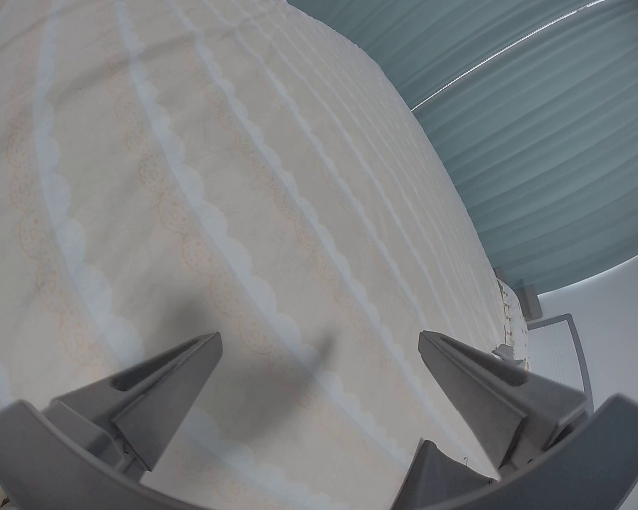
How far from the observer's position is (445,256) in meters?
0.42

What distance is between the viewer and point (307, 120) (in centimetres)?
22.4

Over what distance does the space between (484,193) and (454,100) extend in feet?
2.08

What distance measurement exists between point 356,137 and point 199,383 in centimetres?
33.7

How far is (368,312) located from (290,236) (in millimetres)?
102

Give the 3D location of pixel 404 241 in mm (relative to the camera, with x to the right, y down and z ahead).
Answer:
(121, -17, 292)

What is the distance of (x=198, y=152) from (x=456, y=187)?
1.57 meters

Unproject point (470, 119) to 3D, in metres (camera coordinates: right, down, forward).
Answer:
(0.943, -0.815, 0.992)

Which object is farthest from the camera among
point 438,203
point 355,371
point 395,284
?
point 438,203

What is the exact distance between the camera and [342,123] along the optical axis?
0.28 m

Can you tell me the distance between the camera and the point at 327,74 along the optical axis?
1.063 feet

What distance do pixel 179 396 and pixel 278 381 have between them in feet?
0.24

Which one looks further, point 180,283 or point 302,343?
point 302,343

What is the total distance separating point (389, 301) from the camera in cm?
22.5

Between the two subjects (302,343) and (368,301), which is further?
(368,301)

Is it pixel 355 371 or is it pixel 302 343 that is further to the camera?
pixel 355 371

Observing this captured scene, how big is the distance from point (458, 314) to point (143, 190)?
503 mm

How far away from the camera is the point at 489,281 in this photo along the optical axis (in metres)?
0.85

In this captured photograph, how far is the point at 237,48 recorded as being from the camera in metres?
0.18

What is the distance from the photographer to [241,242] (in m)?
0.13

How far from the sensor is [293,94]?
22.3 cm

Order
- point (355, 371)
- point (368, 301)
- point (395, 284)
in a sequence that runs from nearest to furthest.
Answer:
point (355, 371) → point (368, 301) → point (395, 284)

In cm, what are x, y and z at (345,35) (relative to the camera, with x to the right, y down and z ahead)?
(19.3, -153.6, 104.8)
